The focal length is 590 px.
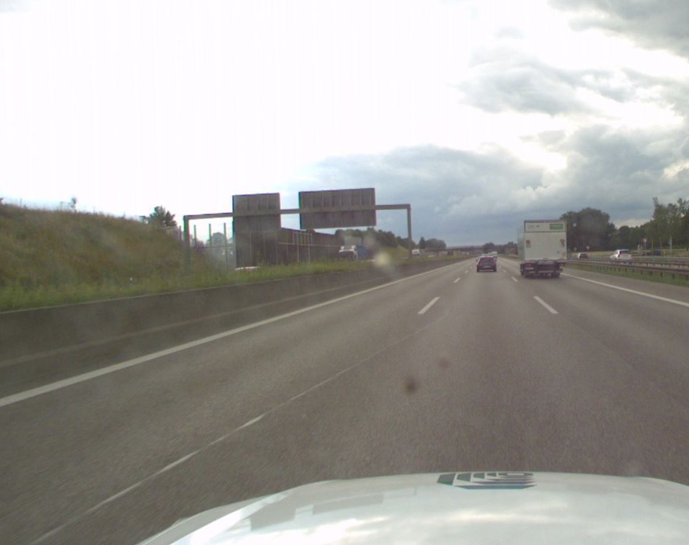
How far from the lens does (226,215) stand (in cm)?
7044

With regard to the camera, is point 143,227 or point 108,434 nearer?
point 108,434

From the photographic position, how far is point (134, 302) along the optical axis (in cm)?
1150

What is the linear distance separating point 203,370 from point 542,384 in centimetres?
469

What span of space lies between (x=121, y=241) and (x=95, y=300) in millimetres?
62721

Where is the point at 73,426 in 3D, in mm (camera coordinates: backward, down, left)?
(-6252, 1404, 2411)

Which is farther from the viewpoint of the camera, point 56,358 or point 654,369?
point 56,358

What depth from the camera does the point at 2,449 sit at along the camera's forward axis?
564cm

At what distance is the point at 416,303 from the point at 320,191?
51.5 metres

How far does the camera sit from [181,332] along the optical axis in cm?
1264

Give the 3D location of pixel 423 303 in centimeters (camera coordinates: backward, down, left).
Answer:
(-1837, 96, -257)

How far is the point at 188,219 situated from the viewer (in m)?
71.7

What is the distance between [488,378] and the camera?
7.00 meters

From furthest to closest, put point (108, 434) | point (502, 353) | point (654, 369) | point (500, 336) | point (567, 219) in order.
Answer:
point (567, 219)
point (500, 336)
point (502, 353)
point (654, 369)
point (108, 434)

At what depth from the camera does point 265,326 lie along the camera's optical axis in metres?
14.0

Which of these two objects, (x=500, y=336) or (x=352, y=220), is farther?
(x=352, y=220)

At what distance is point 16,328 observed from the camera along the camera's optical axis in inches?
350

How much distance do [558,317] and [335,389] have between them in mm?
7944

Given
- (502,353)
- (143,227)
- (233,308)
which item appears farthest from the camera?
(143,227)

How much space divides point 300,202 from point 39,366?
2401 inches

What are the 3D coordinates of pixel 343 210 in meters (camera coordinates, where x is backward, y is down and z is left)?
(-67.25, -6.84, -0.42)

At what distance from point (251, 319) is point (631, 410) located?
11695 millimetres

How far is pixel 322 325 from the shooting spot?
13.5m
